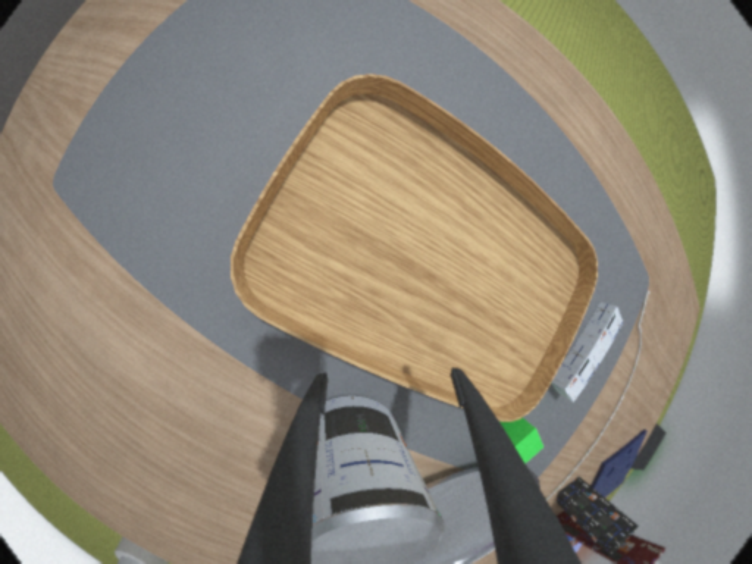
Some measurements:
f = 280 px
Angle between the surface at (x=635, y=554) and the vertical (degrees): 25°
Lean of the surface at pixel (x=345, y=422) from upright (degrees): 0°
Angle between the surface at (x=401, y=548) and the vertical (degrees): 90°
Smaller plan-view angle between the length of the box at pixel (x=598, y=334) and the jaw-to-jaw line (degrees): 46°
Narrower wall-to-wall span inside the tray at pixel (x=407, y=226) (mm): 168 mm
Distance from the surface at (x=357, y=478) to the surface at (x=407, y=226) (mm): 152 mm
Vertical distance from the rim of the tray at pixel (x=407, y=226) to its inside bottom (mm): 23 mm
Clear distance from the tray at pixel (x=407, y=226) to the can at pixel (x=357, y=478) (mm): 26 mm
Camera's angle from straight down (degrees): 13°
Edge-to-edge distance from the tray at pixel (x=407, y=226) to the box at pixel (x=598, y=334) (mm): 28 mm
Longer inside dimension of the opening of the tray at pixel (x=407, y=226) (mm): 260 mm
